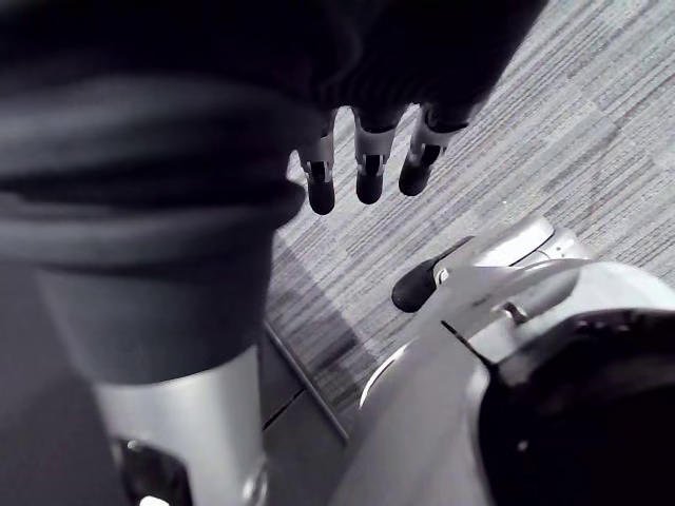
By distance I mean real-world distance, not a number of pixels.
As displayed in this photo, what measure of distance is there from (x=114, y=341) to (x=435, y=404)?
3.96 inches

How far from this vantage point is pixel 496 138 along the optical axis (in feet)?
1.835

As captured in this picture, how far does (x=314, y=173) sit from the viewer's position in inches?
7.26

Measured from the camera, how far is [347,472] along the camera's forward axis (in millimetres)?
114

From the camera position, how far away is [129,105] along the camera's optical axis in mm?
41

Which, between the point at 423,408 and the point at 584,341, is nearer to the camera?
the point at 423,408

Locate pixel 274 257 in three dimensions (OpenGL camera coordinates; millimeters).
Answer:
(-123, 17, -711)

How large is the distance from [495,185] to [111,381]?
0.623 meters

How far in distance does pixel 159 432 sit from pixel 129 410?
0.033 ft

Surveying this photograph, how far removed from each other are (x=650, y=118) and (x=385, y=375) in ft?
2.152

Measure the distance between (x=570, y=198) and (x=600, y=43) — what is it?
255 millimetres

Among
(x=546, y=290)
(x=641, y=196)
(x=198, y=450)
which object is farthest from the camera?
(x=641, y=196)

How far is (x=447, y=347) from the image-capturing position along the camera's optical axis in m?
0.137

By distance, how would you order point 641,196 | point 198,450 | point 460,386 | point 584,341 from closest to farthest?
point 198,450
point 460,386
point 584,341
point 641,196

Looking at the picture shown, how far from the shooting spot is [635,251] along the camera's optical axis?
0.505m

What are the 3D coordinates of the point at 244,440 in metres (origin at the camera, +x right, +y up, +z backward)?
(-0.026, -0.054, -0.097)

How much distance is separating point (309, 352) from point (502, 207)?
1.551 ft

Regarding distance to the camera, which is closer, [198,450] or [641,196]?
[198,450]

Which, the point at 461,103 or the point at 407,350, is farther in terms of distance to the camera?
the point at 407,350

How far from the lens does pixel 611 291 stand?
0.572 feet

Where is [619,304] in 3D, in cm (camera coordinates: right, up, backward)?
(15.4, -2.1, -16.7)

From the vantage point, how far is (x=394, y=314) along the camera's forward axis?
0.628m

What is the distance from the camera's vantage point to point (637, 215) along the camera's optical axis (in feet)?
1.645
